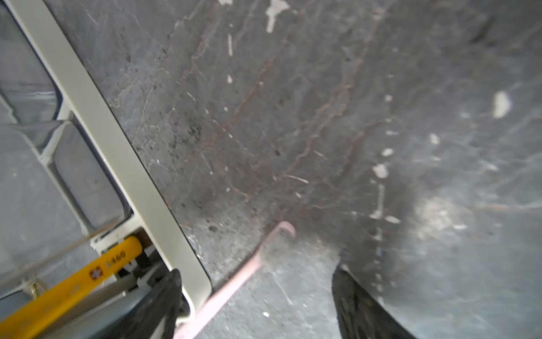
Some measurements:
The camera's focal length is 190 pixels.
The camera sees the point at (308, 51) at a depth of 74 mm.
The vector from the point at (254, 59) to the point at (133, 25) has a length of 73 mm.
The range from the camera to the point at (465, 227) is 70 mm.
